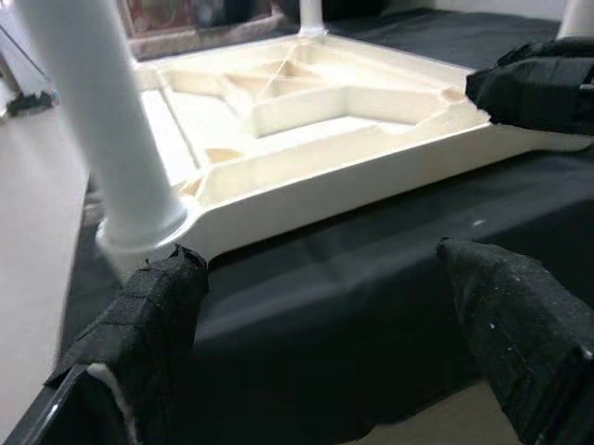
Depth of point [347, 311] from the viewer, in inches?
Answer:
7.3 in
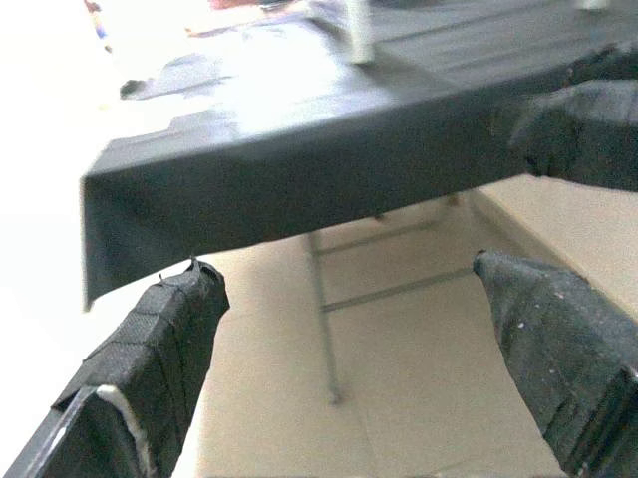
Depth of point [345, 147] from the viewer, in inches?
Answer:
15.8 in
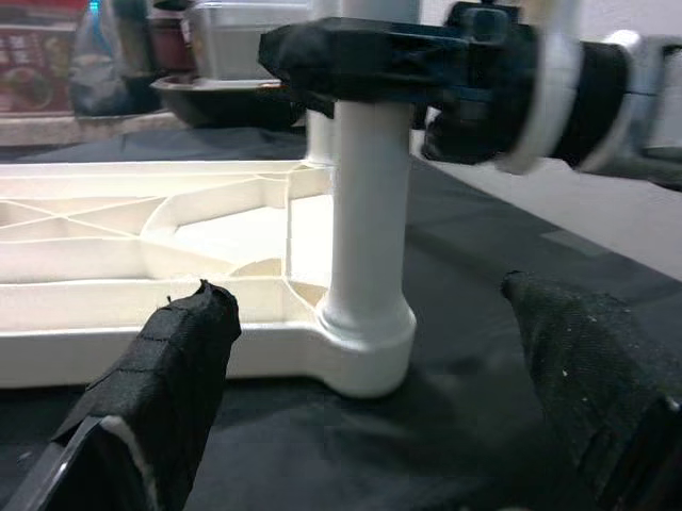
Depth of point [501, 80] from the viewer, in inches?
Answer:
6.6 in
